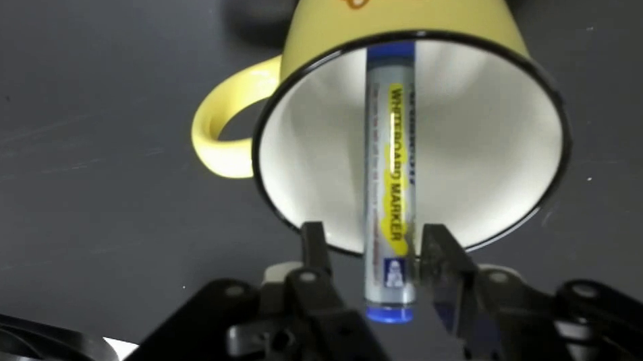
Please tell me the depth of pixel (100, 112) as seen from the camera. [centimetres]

26.1 cm

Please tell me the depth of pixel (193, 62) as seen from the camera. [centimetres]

23.5 cm

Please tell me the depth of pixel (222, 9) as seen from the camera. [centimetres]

21.6 cm

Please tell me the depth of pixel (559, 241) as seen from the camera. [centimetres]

31.6 cm

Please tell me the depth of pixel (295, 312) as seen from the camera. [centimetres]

11.1 cm

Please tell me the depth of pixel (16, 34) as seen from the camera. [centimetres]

23.0 cm

